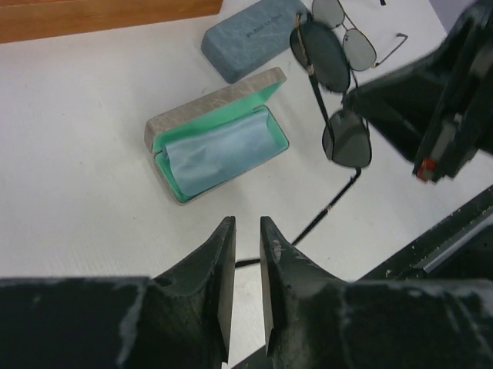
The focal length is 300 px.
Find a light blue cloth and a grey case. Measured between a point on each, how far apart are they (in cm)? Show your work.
Light blue cloth: pixel (206, 159), depth ≈ 35.2 cm
Grey case: pixel (240, 44), depth ≈ 37.4 cm
Offset in the image plane ≈ 15.2 cm
Depth offset = 37.4 − 35.2 = 2.2 cm
Total distance = √(offset in the image plane² + depth offset²) = √(15.2² + 2.2²) = 15.4 cm
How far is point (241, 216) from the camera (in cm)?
36.1
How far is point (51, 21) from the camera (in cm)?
31.6
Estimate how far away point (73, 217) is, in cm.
30.4
